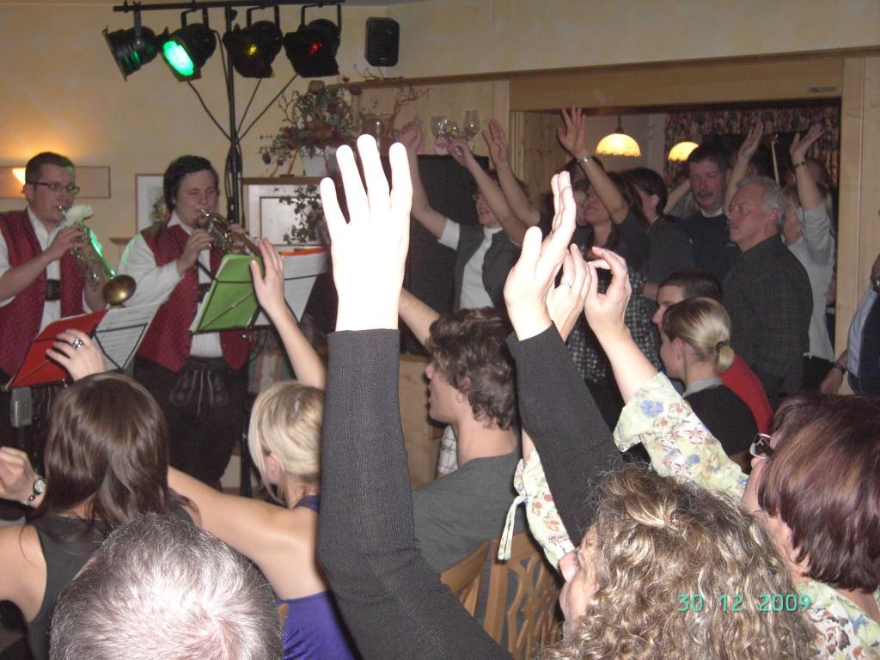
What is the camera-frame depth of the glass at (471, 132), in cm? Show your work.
Edges: (472, 109), (472, 149)
Physical size across the view ≈ 18.2 cm
Size in pixels = 149 - 109 = 40 px
Focal length ≈ 1300 px
Depth = focal length × physical size / size in pixels = 1300 × 18.2 / 40 = 591.5 cm
